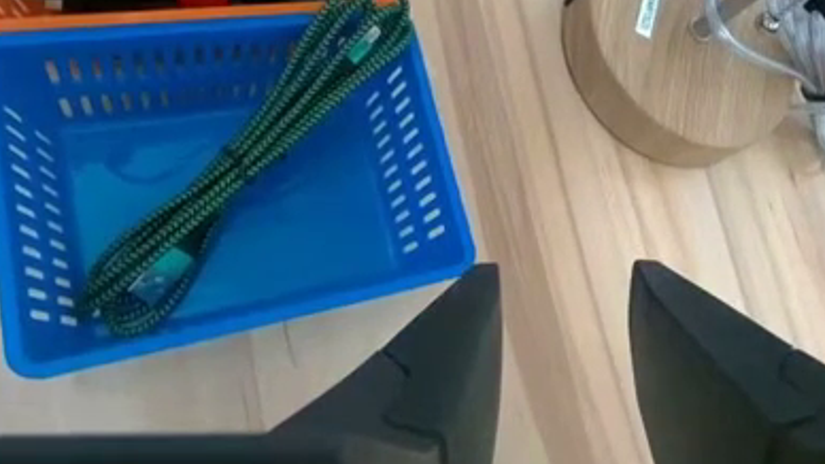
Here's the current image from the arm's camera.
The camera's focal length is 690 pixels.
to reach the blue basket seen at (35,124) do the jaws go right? no
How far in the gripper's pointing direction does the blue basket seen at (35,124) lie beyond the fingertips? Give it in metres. 0.144 metres
